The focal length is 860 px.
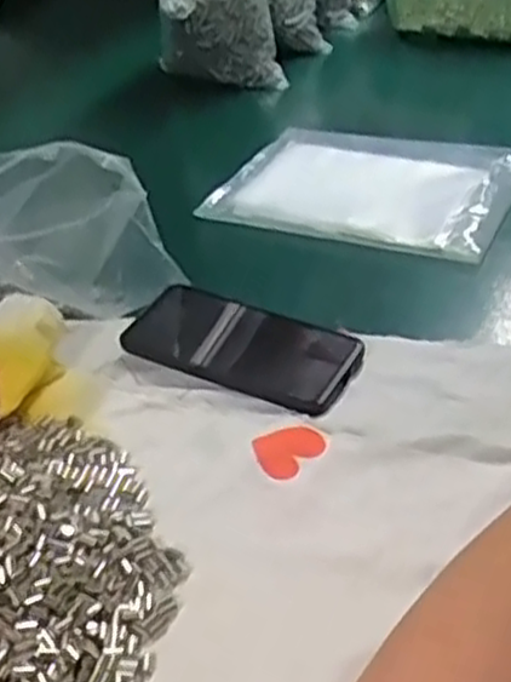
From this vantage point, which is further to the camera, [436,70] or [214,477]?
[436,70]

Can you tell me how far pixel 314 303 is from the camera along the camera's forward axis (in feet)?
2.485

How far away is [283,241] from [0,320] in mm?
258

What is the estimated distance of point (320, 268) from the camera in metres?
0.744

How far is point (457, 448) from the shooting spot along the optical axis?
516 millimetres

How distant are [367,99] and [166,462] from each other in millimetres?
765

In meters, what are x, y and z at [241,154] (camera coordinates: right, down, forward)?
(-0.016, -0.230, 1.114)

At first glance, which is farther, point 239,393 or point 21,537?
point 239,393

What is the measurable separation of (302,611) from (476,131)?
835mm

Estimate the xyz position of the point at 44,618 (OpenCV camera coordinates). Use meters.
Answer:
(-0.109, 0.143, 0.440)

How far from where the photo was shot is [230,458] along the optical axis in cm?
53.4

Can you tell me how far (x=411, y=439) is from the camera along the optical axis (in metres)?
0.525

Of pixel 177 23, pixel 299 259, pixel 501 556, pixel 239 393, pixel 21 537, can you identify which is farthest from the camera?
pixel 177 23

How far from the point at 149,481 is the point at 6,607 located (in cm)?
11.8

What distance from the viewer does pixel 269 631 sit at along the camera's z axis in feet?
1.421

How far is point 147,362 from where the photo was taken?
627mm

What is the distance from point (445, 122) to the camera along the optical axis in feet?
3.690

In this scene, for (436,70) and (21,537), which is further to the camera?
(436,70)

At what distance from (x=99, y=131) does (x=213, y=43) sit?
0.661ft

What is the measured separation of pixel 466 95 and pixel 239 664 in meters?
0.856

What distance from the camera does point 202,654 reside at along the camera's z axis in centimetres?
43.1

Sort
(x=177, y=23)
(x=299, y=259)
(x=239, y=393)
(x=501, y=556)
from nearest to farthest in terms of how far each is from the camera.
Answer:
(x=501, y=556) → (x=239, y=393) → (x=299, y=259) → (x=177, y=23)

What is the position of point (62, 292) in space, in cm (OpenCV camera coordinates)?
(-14.3, -3.4, 66.3)
